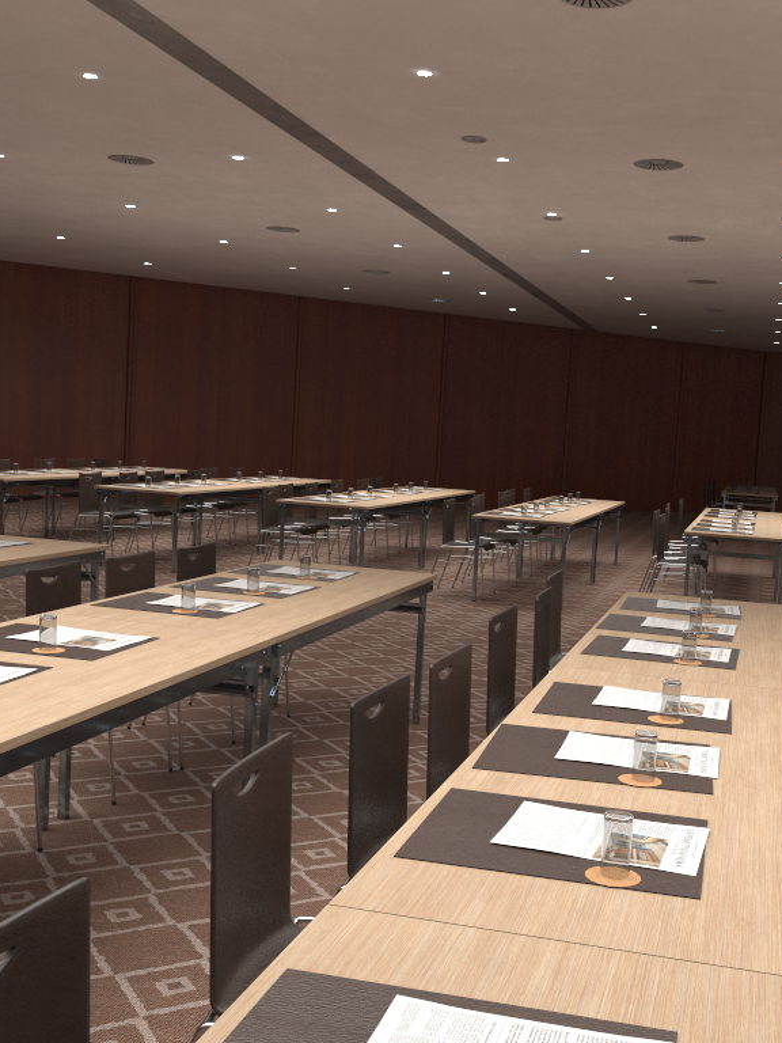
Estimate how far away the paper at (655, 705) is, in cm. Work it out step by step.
Opposite edges: (596, 695), (729, 710)
Physical size ≈ 41.0 cm
Size in pixels = √((729 − 596)² + (710 − 695)²) = 134 px
Focal length ≈ 1200 px
Depth = focal length × physical size ÷ size in pixels = 1200 × 41.0 ÷ 134 = 367.2 cm
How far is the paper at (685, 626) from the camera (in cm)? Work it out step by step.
Opposite edges: (643, 620), (735, 631)
Physical size ≈ 40.8 cm
Size in pixels = √((735 − 643)² + (631 − 620)²) = 93 px
Depth = focal length × physical size ÷ size in pixels = 1200 × 40.8 ÷ 93 = 526.5 cm
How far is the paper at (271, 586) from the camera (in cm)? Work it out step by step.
Opposite edges: (216, 583), (308, 590)
Physical size ≈ 43.9 cm
Size in pixels = √((308 − 216)² + (590 − 583)²) = 92 px
Depth = focal length × physical size ÷ size in pixels = 1200 × 43.9 ÷ 92 = 572.6 cm
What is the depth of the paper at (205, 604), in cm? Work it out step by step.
Opposite edges: (152, 600), (247, 609)
Physical size ≈ 40.4 cm
Size in pixels = √((247 − 152)² + (609 − 600)²) = 95 px
Depth = focal length × physical size ÷ size in pixels = 1200 × 40.4 ÷ 95 = 510.3 cm
